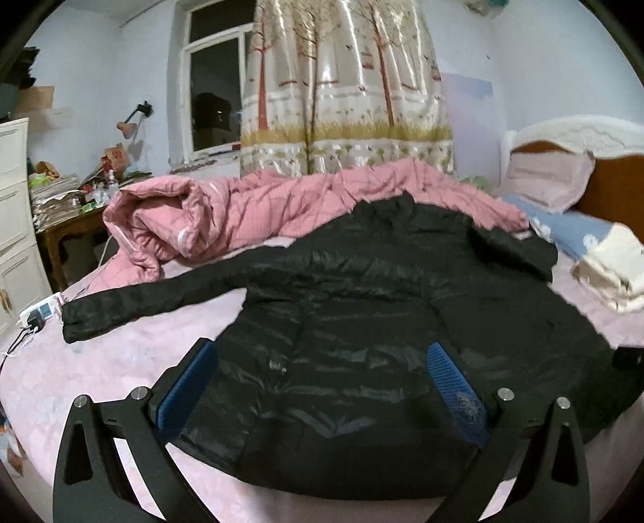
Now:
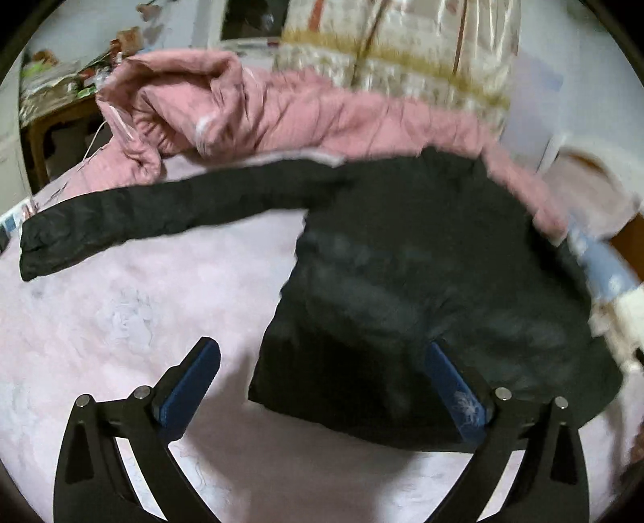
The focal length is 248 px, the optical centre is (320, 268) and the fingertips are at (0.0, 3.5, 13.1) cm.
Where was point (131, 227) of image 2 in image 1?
[142, 308]
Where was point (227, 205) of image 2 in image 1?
[200, 288]
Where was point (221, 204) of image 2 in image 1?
[197, 288]
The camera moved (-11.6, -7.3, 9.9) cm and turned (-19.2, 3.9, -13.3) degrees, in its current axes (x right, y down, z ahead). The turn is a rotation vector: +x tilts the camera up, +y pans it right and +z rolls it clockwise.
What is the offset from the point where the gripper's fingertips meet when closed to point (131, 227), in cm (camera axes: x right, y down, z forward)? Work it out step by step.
Match in image 1: (142, 308)
Lens distortion: too large to triangulate
Depth by eye ≈ 23.2 cm
Right of the camera ≈ -22.8 cm
Down from the camera ≈ -5.0 cm
Offset = (right, down, depth) - fingertips = (-22.8, -5.0, 23.2) - (0.0, 3.5, 13.1) = (-22.8, -8.5, 10.1) cm
Would closing now pinch that exact spot? no
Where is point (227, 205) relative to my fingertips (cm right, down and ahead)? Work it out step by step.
Match in image 1: (200, 288)
Lens distortion: too large to triangulate
Depth by eye ≈ 27.0 cm
Right of the camera ≈ -11.0 cm
Down from the camera ≈ -7.4 cm
Offset = (right, down, depth) - fingertips = (-11.0, -7.4, 27.0) - (0.0, 3.5, 13.1) = (-11.0, -10.9, 13.9) cm
Would closing now pinch that exact spot? no
